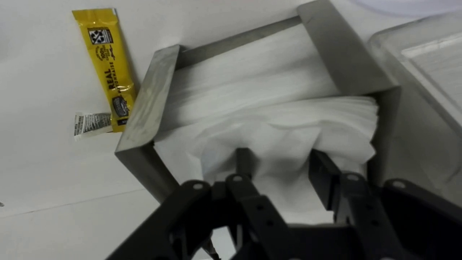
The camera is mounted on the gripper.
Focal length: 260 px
Comparing how far the yellow mayonnaise packet seen at x=108, y=68 and the top serviette are from the camera, the farther is the yellow mayonnaise packet.
The width across the small whitish packet seen at x=92, y=124 works out to 3.2 centimetres.
Looking at the metal holder and the small whitish packet seen at x=92, y=124, what sits nearer the lens is the metal holder.
